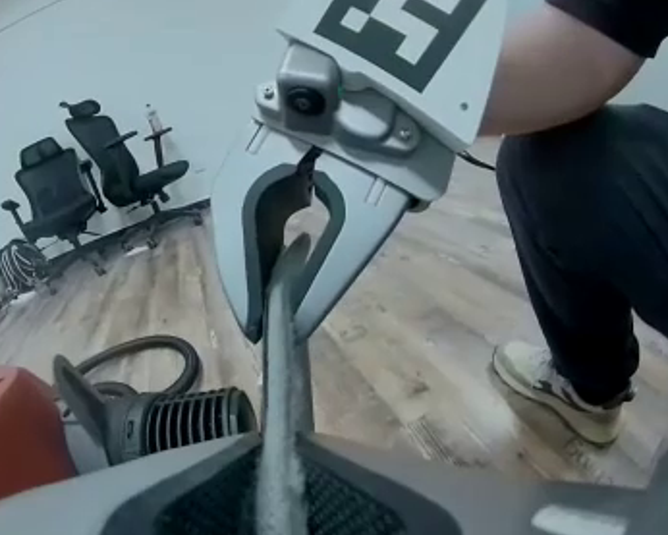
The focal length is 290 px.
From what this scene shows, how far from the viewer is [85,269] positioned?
64.47 inches

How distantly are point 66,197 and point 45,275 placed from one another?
66.7 centimetres

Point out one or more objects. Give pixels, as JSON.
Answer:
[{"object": "bag", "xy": [282, 445]}]

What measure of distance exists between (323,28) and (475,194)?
1.724 meters

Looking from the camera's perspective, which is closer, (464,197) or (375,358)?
(375,358)

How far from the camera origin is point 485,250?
1.048 m

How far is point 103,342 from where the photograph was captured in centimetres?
82.5

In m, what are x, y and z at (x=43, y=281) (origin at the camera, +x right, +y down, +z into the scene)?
(-2.231, 0.058, 1.568)

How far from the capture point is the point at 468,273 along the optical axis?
36.96 inches

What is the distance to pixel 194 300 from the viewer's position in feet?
3.337

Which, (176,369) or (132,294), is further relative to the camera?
(132,294)

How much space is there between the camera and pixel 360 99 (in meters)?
0.125

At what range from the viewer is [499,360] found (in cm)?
60.4

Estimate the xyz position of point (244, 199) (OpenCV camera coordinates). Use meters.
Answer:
(-0.043, -0.034, 0.136)

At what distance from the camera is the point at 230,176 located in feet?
0.450

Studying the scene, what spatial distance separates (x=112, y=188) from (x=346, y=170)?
7.167ft

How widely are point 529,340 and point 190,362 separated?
0.833 metres

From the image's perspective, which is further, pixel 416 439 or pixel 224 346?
pixel 224 346
